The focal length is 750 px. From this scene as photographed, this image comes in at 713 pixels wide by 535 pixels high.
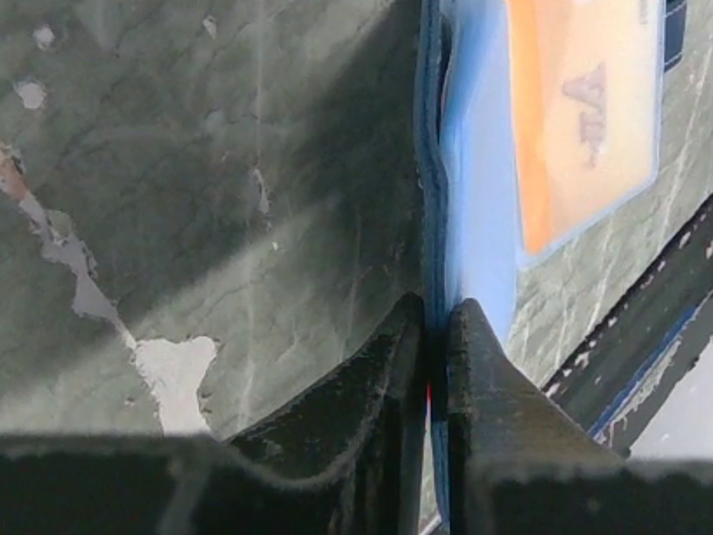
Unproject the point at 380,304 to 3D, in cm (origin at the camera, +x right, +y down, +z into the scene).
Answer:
(0.7, 0.9, 19.8)

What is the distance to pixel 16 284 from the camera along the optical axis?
0.429ft

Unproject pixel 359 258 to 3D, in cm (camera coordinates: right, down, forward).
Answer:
(0.1, -0.2, 18.5)

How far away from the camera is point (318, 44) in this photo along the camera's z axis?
149 millimetres

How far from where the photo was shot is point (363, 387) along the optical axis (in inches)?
3.83

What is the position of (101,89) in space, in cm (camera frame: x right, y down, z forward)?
(-4.0, -2.8, 12.5)

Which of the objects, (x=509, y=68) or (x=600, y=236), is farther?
(x=600, y=236)

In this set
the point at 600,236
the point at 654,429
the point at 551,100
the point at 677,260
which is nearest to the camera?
the point at 551,100

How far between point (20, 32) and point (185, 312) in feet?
0.203

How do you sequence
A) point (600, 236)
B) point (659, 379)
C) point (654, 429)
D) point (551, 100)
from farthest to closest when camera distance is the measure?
point (654, 429) → point (659, 379) → point (600, 236) → point (551, 100)

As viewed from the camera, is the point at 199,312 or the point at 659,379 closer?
the point at 199,312

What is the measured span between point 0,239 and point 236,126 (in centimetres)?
4.3

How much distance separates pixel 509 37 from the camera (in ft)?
0.561

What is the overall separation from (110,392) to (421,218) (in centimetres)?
8.3

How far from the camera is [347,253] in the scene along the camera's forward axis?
0.592 ft

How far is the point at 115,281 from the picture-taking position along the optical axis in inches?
5.62

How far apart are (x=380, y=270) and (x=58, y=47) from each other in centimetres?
9.6

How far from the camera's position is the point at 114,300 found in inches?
5.67

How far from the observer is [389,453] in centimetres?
8.2

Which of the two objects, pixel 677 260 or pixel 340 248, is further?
pixel 677 260

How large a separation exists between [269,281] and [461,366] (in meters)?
0.073

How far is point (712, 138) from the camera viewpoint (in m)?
0.307

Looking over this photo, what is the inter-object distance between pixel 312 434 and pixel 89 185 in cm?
6.9
